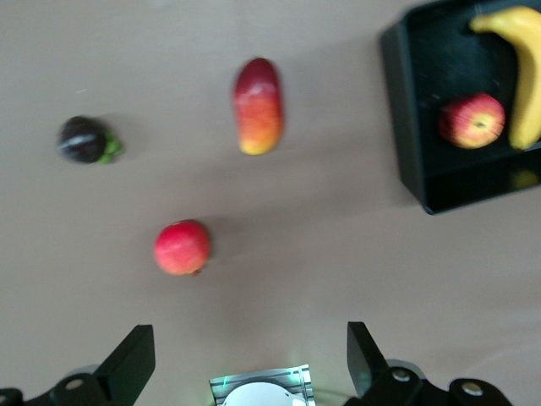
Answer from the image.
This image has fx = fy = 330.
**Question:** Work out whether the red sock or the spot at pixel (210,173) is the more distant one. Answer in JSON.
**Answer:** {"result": null}

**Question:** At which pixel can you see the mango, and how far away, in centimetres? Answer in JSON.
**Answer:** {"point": [258, 106], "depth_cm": 40}

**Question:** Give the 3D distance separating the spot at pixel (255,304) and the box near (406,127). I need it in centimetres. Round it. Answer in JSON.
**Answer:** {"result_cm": 37}

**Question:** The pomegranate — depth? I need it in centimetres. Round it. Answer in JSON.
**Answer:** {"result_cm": 46}

